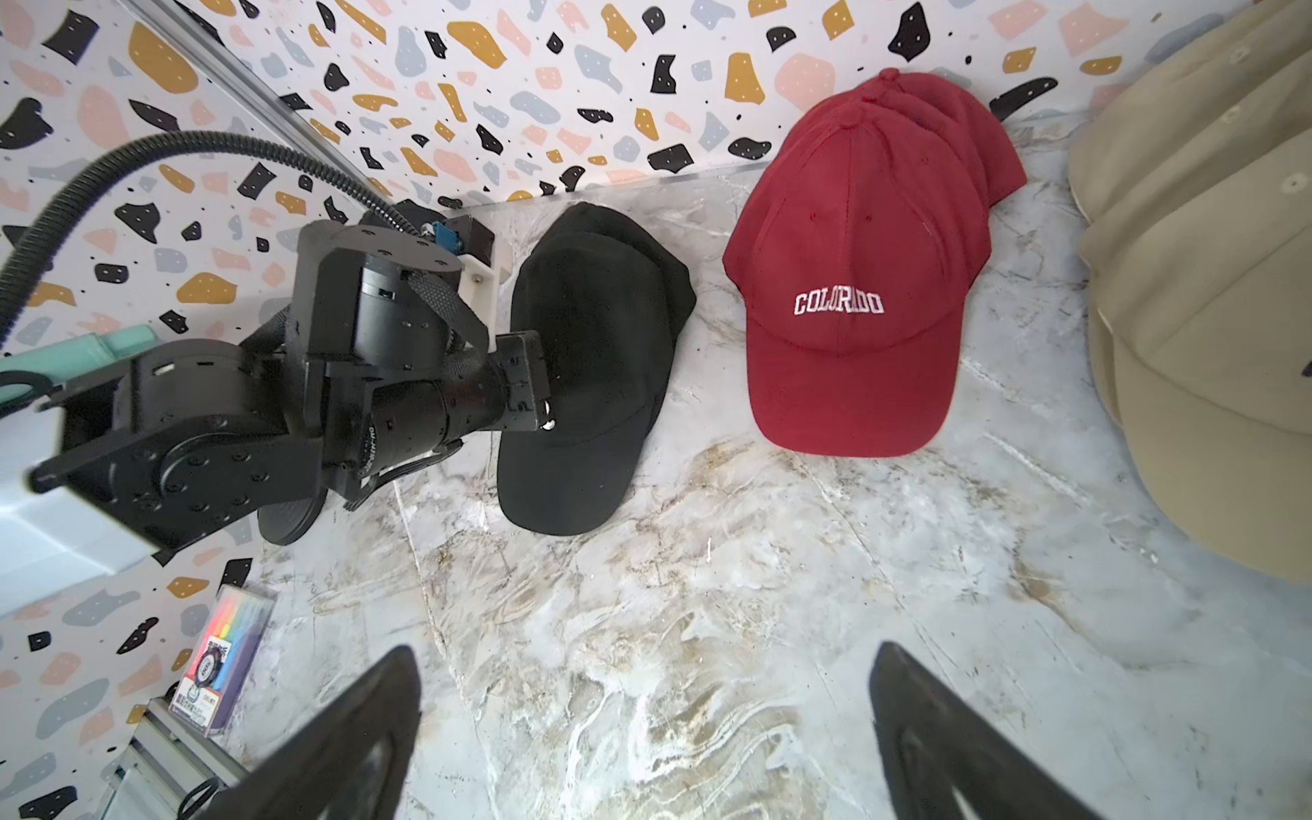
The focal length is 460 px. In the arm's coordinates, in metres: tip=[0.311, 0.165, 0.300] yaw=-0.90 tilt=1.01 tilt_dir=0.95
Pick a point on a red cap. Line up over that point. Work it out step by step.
Red cap: pixel (858, 249)
Going straight down, the gripper lands at: (810, 669)
Error right in the image: about 0.084 m
Error up in the image: about 0.257 m
Image right, in the arm's axes = (cos(yaw), sin(yaw)) = (cos(-0.90), sin(-0.90)) = (0.622, -0.783)
Image up, in the arm's axes = (-sin(yaw), cos(yaw)) = (0.783, 0.622)
Move = error right * image right + error up * image up = 0.084 * (0.622, -0.783) + 0.257 * (0.783, 0.622) = (0.253, 0.094) m
Target = tip + move = (0.311, 0.165) + (0.253, 0.094) = (0.564, 0.259) m
Length of the move = sqrt(0.253^2 + 0.094^2) = 0.270 m
Already lined up (within 0.02 m)? 0.270 >= 0.02, so no
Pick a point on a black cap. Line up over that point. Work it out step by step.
Black cap: pixel (576, 459)
Going straight down, the gripper lands at: (810, 669)
Error right in the image: about -0.189 m
Error up in the image: about 0.167 m
Image right, in the arm's axes = (cos(yaw), sin(yaw)) = (cos(-0.90), sin(-0.90)) = (0.622, -0.783)
Image up, in the arm's axes = (-sin(yaw), cos(yaw)) = (0.783, 0.622)
Move = error right * image right + error up * image up = -0.189 * (0.622, -0.783) + 0.167 * (0.783, 0.622) = (0.013, 0.252) m
Target = tip + move = (0.311, 0.165) + (0.013, 0.252) = (0.324, 0.417) m
Length of the move = sqrt(0.013^2 + 0.252^2) = 0.252 m
Already lined up (within 0.02 m)? 0.252 >= 0.02, so no
